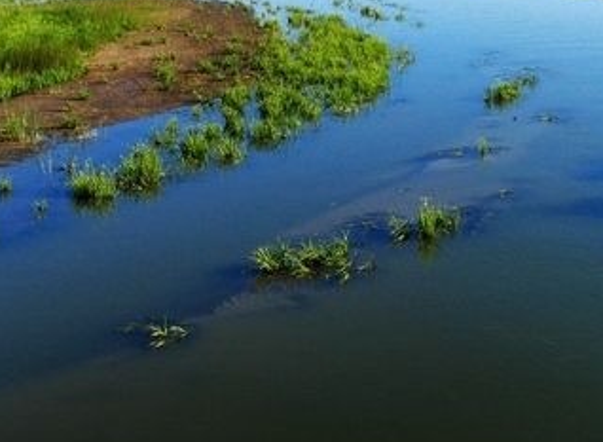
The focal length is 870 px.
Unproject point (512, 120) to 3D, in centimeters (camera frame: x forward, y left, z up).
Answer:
(2129, -518, 248)

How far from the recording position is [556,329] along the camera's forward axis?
10.9 m

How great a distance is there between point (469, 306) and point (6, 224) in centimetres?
789

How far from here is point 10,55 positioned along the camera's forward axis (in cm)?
2618

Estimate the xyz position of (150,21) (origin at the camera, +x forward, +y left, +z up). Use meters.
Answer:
(35.95, 6.37, 8.41)

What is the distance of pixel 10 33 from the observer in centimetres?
3037

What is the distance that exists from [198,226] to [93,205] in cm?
225

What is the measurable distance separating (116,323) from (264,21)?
2683cm

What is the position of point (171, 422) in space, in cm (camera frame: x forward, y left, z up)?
(915, 135, -208)

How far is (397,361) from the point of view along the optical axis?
1023 centimetres

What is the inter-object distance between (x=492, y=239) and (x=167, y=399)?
629 centimetres

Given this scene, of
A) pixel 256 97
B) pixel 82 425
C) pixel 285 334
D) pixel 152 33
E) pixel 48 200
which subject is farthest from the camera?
pixel 152 33

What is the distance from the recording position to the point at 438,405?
30.8 feet

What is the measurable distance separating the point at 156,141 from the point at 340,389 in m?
10.9

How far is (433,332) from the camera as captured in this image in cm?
1088

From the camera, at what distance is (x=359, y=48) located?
29340 mm

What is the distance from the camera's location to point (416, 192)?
16.0 m

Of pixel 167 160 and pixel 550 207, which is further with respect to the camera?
pixel 167 160

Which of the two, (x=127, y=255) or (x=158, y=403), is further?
(x=127, y=255)

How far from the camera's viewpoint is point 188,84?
82.6 feet

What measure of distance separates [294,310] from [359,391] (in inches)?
84.0

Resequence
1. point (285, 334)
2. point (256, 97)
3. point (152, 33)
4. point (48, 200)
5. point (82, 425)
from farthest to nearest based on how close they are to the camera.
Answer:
point (152, 33), point (256, 97), point (48, 200), point (285, 334), point (82, 425)
